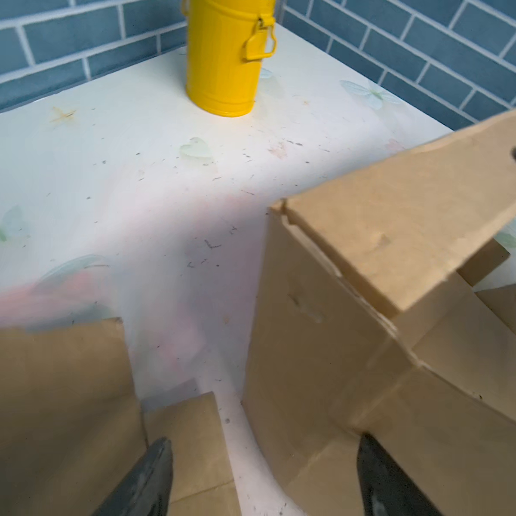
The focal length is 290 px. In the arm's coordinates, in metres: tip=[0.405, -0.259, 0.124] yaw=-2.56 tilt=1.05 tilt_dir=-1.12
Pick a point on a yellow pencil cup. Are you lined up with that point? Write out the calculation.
Yellow pencil cup: at (228, 26)
Going straight down, the gripper lands at: (220, 466)
Gap right in the picture ~ -0.027 m (measured parallel to the ground, though from here the point appears right of the landing spot)
Gap up in the picture ~ 0.361 m
Picture right, in the arm's axes = (cos(yaw), sin(yaw)) = (cos(-2.56), sin(-2.56)) = (-0.836, -0.549)
Picture up, in the arm's axes = (-sin(yaw), cos(yaw)) = (0.549, -0.836)
Move = gap right * picture right + gap up * picture up = -0.027 * (-0.836, -0.549) + 0.361 * (0.549, -0.836) = (0.221, -0.287) m
New position = tip + move = (0.405, -0.259) + (0.221, -0.287) = (0.626, -0.546) m
Distance to move = sqrt(0.221**2 + (-0.287)**2) = 0.362 m
Lined up (within 0.02 m)? 0.362 >= 0.02, so no
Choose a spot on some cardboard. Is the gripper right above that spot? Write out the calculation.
Cardboard: at (188, 422)
Going straight down, the gripper lands at: (220, 466)
Gap right in the picture ~ -0.023 m
Gap up in the picture ~ 0.023 m
Picture right, in the arm's axes = (cos(yaw), sin(yaw)) = (cos(-2.56), sin(-2.56)) = (-0.836, -0.549)
Picture up, in the arm's axes = (-sin(yaw), cos(yaw)) = (0.549, -0.836)
Move = gap right * picture right + gap up * picture up = -0.023 * (-0.836, -0.549) + 0.023 * (0.549, -0.836) = (0.032, -0.007) m
New position = tip + move = (0.405, -0.259) + (0.032, -0.007) = (0.437, -0.266) m
Distance to move = sqrt(0.032**2 + (-0.007)**2) = 0.033 m
Lined up (within 0.02 m)? 0.033 >= 0.02, so no
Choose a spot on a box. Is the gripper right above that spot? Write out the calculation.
Box: at (389, 353)
Going straight down, the gripper lands at: (220, 466)
Gap right in the picture ~ 0.026 m
Gap up in the picture ~ 0.018 m
Picture right, in the arm's axes = (cos(yaw), sin(yaw)) = (cos(-2.56), sin(-2.56)) = (-0.836, -0.549)
Picture up, in the arm's axes = (-sin(yaw), cos(yaw)) = (0.549, -0.836)
Move = gap right * picture right + gap up * picture up = 0.026 * (-0.836, -0.549) + 0.018 * (0.549, -0.836) = (-0.012, -0.029) m
New position = tip + move = (0.405, -0.259) + (-0.012, -0.029) = (0.393, -0.288) m
Distance to move = sqrt((-0.012)**2 + (-0.029)**2) = 0.031 m
Lined up (within 0.02 m)? 0.031 >= 0.02, so no
